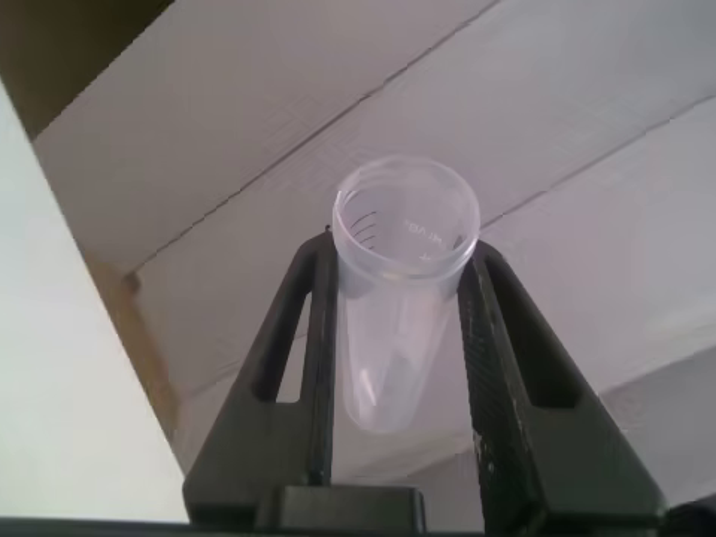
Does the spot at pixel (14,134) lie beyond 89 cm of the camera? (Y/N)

N.

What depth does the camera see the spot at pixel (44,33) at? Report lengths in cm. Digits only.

169.1

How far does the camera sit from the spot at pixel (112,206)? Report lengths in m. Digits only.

1.280

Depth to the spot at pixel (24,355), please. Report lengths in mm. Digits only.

304

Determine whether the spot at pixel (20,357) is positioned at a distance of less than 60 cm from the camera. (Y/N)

Y.

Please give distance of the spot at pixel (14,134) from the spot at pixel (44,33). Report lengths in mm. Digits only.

1709

